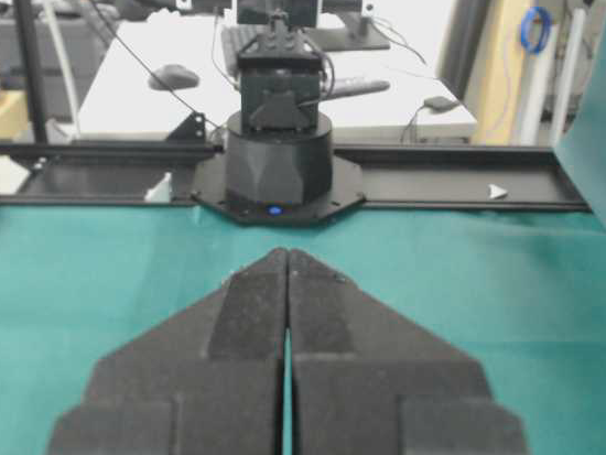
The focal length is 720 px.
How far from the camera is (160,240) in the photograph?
749mm

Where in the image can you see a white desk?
(161, 97)

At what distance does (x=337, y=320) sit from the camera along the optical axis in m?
0.110

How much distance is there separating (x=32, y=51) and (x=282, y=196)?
401 millimetres

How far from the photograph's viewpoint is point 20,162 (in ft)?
3.003

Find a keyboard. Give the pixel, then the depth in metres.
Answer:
[354,85], 1.204 metres

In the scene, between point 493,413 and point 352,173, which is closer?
point 493,413

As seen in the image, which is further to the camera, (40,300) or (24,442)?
(40,300)

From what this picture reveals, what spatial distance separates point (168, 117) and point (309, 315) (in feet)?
3.278

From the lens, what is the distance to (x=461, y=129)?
1110 mm

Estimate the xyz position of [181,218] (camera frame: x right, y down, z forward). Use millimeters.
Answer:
(-135, -10, 792)

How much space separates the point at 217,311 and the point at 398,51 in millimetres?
1394

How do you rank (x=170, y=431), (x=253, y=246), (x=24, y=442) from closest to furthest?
1. (x=170, y=431)
2. (x=24, y=442)
3. (x=253, y=246)

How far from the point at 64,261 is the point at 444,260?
38.2 cm

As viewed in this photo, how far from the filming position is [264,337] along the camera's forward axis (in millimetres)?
106

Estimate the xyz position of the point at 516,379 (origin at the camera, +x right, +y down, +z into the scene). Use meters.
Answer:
(0.170, 0.122, 0.573)

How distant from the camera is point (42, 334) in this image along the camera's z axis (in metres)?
0.604

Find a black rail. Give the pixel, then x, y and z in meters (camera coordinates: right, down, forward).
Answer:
(468,186), at (0.204, -0.050, 0.890)

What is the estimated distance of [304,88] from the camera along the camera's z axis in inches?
29.34

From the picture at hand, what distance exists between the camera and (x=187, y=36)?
1.483 meters
